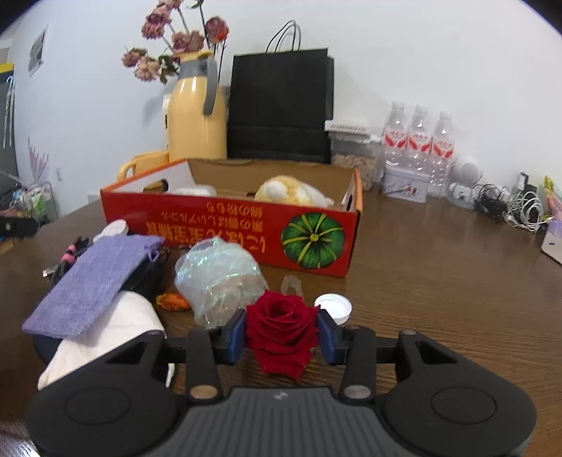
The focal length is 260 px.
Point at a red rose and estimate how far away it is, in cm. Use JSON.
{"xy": [281, 330], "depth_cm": 12.5}
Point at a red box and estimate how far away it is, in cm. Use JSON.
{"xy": [228, 229], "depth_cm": 26.0}
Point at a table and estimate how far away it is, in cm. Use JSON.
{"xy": [439, 281], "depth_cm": 25.5}
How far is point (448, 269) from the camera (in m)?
0.28
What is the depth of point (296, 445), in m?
0.04
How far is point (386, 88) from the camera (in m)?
0.53
